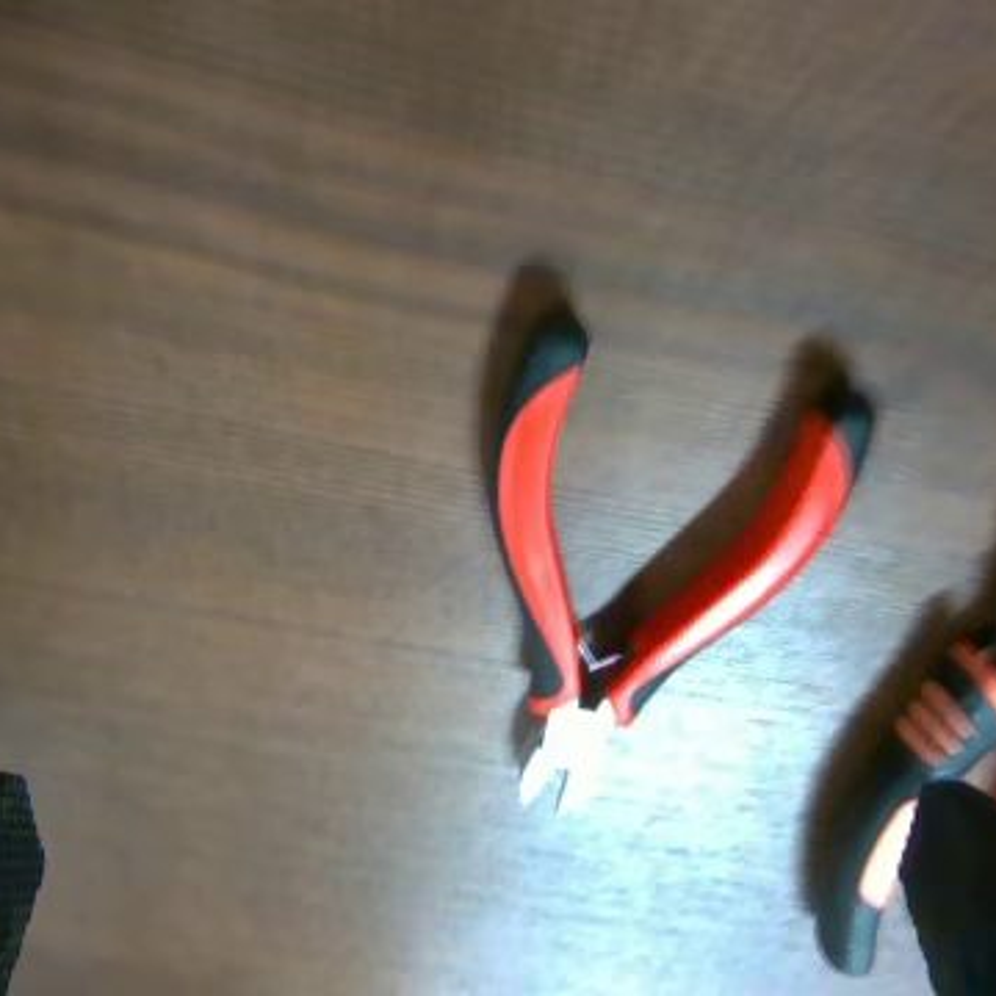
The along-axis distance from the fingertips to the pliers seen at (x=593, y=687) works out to 81mm.
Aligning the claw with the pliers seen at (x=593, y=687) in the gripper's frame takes 25mm right and 42mm down.
